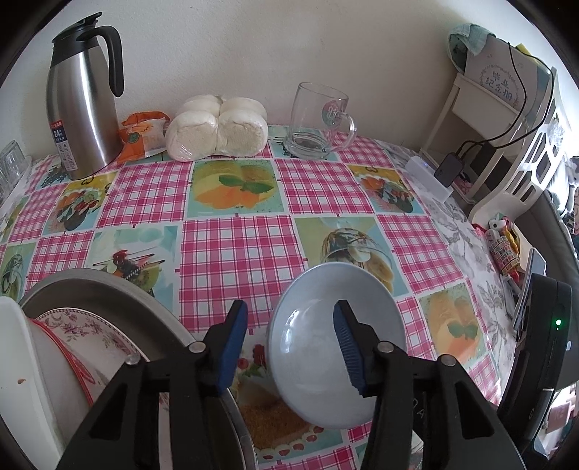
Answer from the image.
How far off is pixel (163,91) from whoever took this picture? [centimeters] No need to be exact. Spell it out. thirty centimetres
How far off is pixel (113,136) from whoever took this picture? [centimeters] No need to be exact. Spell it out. twenty-five centimetres
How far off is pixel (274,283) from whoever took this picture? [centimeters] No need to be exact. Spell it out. twenty-one centimetres
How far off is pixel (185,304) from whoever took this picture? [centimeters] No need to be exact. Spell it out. eighteen centimetres
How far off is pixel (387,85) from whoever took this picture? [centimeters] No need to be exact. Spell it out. thirty-eight centimetres
